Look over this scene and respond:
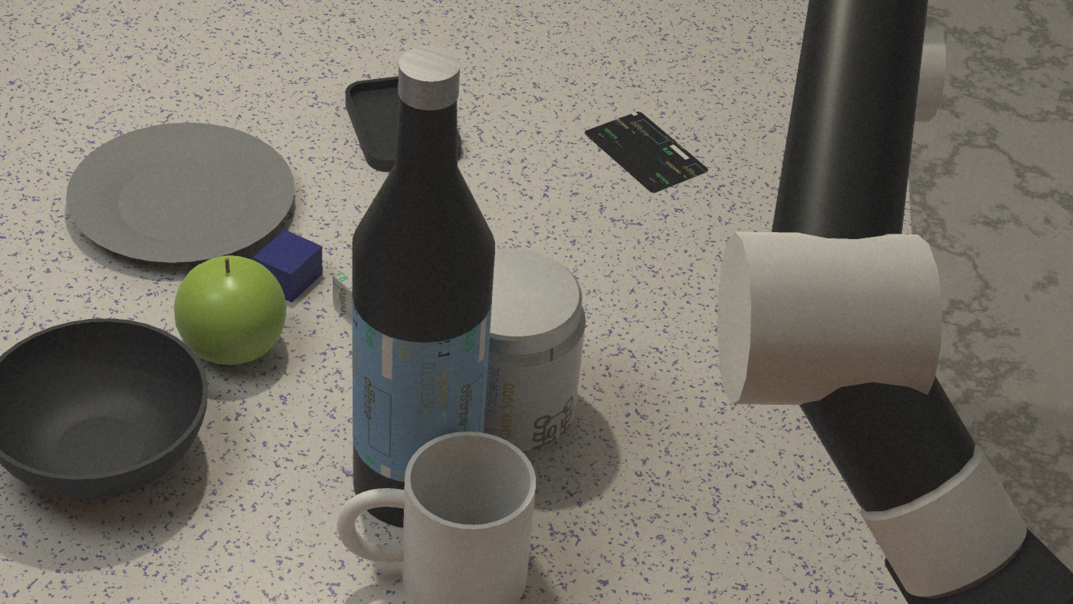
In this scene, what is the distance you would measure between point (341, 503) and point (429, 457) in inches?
3.59

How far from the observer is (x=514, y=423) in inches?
41.77

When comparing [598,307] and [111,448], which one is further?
[598,307]

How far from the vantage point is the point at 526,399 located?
1.049 m

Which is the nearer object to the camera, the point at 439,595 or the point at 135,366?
the point at 439,595

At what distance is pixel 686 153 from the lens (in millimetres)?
1324

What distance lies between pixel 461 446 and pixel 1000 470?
1.189 m

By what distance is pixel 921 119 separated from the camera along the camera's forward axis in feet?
3.519

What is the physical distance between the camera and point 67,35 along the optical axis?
1.387 meters

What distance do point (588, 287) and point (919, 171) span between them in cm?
134.1

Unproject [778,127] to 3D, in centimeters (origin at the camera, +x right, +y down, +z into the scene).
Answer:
(18.5, -13.4, 135.8)

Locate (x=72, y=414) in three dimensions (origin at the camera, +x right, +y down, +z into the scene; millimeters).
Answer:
(-283, 68, 1079)

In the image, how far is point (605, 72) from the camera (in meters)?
1.398

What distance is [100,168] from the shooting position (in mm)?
1248

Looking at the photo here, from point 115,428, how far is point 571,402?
10.92 inches

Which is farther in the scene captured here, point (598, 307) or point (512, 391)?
point (598, 307)

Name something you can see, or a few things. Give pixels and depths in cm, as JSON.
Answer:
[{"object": "plate", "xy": [180, 192], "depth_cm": 124.6}, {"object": "card", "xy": [646, 152], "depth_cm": 132.2}]

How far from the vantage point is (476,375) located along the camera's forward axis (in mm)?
975
